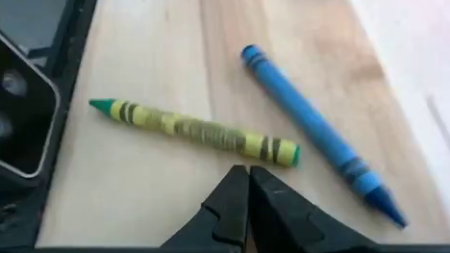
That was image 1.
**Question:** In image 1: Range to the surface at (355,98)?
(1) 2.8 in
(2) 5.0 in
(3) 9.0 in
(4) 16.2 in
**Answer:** 2

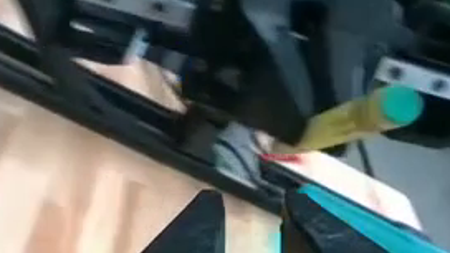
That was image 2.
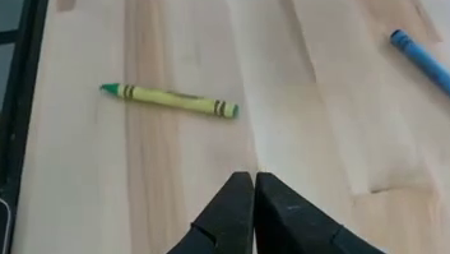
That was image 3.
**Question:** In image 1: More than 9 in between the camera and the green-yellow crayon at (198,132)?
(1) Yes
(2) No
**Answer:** 2

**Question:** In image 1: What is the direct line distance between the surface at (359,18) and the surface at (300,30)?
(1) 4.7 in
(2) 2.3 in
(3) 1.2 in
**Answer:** 3

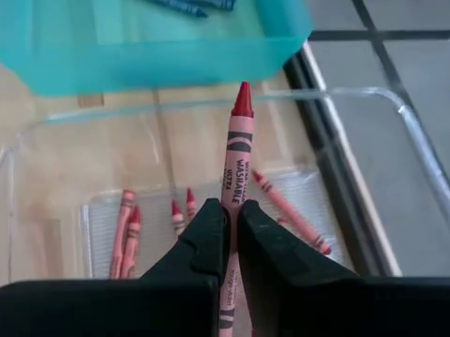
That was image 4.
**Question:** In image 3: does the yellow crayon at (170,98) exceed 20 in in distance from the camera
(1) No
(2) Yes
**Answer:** 1

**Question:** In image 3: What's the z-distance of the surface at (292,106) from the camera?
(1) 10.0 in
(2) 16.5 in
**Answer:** 1

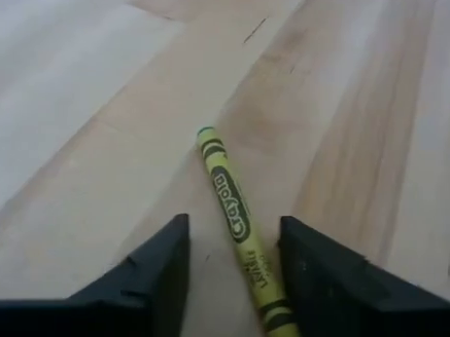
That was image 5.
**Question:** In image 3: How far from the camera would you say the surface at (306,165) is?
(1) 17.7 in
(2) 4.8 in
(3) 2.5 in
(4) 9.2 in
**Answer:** 4

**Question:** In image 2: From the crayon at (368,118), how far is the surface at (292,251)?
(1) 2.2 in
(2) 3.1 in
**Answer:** 1

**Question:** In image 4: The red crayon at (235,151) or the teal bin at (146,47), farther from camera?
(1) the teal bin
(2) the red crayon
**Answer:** 1

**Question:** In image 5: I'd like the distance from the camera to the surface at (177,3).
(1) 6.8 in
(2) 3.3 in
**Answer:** 1

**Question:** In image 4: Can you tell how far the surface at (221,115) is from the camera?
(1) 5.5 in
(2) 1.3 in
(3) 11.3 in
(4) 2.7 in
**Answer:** 3

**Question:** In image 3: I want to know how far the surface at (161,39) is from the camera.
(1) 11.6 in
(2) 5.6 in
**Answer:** 1

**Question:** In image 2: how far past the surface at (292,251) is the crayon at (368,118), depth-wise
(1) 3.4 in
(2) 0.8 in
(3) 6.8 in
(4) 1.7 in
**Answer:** 4

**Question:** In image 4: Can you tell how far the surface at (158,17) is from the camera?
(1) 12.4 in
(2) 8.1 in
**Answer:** 1

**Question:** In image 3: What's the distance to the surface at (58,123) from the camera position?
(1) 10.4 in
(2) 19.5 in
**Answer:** 1

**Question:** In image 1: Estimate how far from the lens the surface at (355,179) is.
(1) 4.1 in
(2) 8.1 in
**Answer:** 1

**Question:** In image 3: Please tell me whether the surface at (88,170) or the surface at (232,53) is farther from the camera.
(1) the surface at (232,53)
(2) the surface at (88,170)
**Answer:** 1

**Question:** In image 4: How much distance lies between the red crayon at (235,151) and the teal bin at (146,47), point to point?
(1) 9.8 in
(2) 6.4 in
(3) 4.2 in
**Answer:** 2

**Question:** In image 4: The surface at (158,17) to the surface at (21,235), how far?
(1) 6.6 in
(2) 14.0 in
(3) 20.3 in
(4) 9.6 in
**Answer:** 4

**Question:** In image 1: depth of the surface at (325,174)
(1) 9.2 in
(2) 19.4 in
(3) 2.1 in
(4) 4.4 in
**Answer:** 4

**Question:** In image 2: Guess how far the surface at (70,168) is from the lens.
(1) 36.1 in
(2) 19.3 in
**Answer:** 2

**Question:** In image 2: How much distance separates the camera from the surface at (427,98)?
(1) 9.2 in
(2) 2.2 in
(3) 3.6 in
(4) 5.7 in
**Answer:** 1

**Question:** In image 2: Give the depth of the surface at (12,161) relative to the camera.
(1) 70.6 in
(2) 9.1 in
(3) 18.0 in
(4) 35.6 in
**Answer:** 3

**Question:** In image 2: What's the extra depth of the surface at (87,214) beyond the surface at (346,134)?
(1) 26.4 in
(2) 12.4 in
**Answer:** 2

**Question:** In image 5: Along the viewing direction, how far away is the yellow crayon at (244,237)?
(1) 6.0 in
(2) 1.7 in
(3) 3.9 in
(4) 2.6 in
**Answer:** 3

